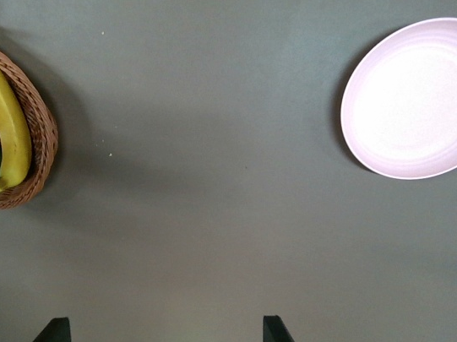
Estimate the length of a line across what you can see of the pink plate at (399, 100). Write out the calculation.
Actual span ≈ 19.2 cm
Edge pixels: (398, 30), (398, 178)
Span in the image = 178 - 30 = 148 px
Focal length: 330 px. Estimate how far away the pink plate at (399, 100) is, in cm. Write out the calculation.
Depth = focal length * actual span / span in the image = 330 * 19.2 / 148 = 42.8 cm
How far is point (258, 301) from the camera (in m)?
0.581
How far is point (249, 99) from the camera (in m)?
0.471
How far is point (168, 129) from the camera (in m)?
0.505
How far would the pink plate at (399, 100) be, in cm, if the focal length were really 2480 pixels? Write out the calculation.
Depth = focal length * actual span / span in the image = 2480 * 19.2 / 148 = 321.7 cm
